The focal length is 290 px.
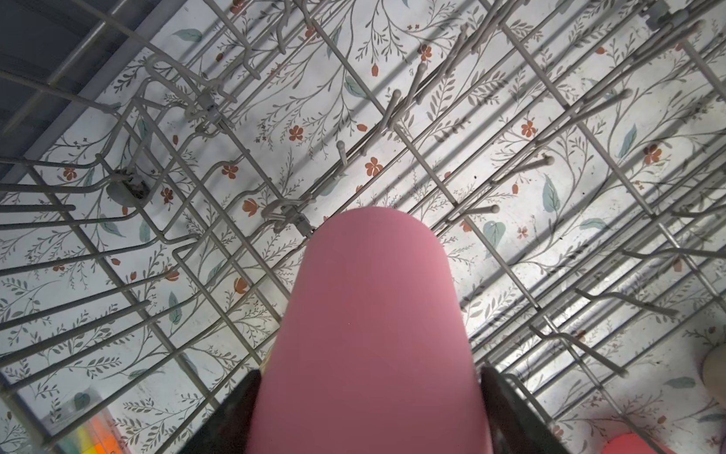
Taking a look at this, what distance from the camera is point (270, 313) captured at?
0.973ft

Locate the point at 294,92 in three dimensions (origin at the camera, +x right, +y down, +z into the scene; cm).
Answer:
(-6.5, -12.0, 27.8)

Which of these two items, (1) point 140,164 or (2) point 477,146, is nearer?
(2) point 477,146

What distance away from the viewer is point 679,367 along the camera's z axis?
0.256 meters

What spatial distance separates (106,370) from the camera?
0.322 m

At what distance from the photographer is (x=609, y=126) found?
24.8 centimetres

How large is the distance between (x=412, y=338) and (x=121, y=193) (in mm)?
299

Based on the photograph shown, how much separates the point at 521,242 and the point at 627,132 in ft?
0.415

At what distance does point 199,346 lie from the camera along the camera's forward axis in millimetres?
308

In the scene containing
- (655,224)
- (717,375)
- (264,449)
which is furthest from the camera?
(717,375)

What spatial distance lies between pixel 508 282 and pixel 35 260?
0.486 meters

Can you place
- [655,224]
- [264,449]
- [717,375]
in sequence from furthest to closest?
[717,375] > [655,224] > [264,449]

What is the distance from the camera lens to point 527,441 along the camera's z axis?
0.066 meters

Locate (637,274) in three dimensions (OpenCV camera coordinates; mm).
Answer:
(244, 39, 254)

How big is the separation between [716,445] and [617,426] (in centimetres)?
8.4

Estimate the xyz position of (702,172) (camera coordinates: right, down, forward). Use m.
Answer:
(0.292, -0.044, 0.242)

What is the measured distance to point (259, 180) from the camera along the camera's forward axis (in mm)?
288

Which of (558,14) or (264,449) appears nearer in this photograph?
(264,449)

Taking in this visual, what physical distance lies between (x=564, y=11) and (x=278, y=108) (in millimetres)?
268

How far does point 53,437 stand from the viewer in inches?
5.63

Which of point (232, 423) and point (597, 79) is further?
point (597, 79)

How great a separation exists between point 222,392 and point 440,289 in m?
0.303

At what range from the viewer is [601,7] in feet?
0.794
